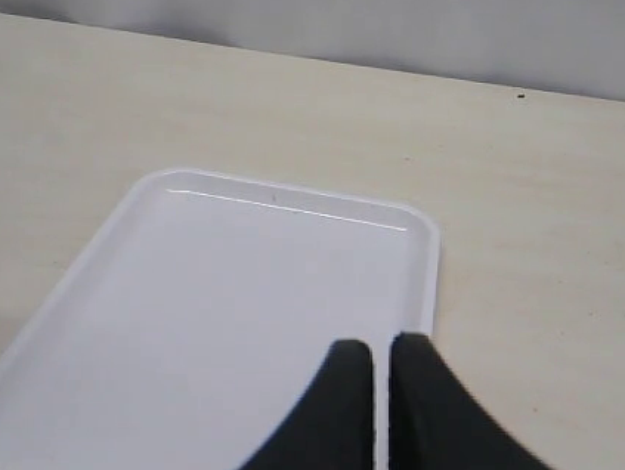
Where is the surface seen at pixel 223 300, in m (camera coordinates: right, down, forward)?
(-0.049, 0.037, 0.410)

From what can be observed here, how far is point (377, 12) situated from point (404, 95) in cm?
7.8

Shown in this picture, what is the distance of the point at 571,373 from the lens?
1.256ft

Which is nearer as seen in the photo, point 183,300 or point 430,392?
point 430,392

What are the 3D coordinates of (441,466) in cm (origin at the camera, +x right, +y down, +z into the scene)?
(1.3, 2.4, 7.6)

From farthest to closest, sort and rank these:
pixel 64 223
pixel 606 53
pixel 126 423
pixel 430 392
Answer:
1. pixel 606 53
2. pixel 64 223
3. pixel 126 423
4. pixel 430 392

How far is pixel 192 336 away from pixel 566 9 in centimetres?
43.5

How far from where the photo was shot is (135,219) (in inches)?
18.08

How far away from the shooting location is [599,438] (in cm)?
34.9

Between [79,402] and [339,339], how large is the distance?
0.13 meters

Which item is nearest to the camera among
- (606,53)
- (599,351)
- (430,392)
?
(430,392)

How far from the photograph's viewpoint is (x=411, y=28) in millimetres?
652

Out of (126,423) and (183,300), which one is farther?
(183,300)

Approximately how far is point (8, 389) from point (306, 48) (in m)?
0.44

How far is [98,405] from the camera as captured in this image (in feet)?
1.14

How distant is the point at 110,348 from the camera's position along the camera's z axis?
376 millimetres

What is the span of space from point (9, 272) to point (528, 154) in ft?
1.26

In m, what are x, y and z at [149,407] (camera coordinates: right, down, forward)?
(-0.076, 0.080, 0.348)

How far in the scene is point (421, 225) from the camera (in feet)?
1.52

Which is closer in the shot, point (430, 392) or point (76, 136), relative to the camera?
point (430, 392)

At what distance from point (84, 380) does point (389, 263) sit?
0.612ft

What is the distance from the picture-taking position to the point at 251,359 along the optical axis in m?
0.38

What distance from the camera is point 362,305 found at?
414 millimetres
